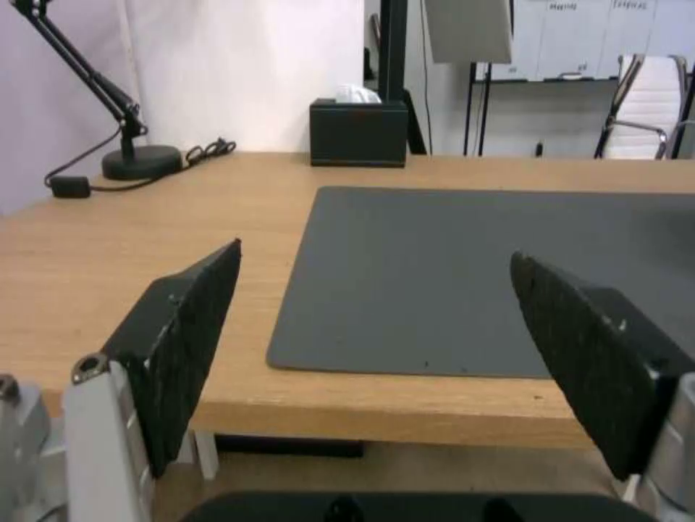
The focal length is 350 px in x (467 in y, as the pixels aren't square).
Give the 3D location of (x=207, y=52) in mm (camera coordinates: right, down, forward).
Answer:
(-320, -360, 801)

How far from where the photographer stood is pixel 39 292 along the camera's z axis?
348 millimetres

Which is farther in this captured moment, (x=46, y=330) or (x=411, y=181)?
(x=411, y=181)

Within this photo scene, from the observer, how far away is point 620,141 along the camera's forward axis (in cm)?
216.5

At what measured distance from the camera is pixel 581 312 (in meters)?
0.09

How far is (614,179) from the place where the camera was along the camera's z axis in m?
0.68

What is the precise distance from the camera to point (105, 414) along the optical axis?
2.51 inches

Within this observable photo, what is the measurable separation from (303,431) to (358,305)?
10.7cm

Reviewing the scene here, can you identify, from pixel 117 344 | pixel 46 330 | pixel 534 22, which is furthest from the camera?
pixel 534 22

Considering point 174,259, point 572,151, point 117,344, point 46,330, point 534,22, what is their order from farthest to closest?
point 572,151, point 534,22, point 174,259, point 46,330, point 117,344

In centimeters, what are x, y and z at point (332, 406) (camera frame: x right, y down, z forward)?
(-1.0, 7.6, 24.6)

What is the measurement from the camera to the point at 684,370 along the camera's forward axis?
0.07m

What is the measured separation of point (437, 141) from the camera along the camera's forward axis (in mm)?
3023

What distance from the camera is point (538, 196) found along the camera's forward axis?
0.59m

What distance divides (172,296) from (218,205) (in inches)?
19.32

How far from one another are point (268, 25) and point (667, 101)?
275.8 centimetres

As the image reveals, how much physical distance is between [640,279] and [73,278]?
0.60m

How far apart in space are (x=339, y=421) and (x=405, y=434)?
1.85 inches

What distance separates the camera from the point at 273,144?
2.809ft

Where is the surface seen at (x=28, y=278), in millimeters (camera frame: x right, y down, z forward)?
(-339, 13, 370)

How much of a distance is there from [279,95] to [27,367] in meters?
0.67

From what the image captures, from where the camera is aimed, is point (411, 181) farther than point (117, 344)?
Yes
